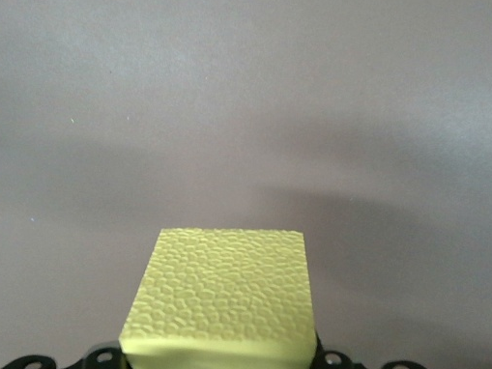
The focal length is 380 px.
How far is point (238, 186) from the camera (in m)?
0.342
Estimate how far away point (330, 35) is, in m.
0.305
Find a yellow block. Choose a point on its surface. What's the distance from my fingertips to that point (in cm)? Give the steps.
Where the fingertips would meet: at (228, 335), depth ≈ 16.4 cm
Yellow block: at (217, 337), depth ≈ 11.2 cm
Ahead = object depth − fingertip depth = 11.2 − 16.4 = -5.2 cm
Right of the fingertips ≈ 0.0 cm
Down from the fingertips ≈ -1.9 cm
Total distance = √(ahead² + right² + down²) = √((-5.2)² + 0.0² + (-1.9)²) = 5.5 cm
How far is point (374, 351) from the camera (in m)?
0.377
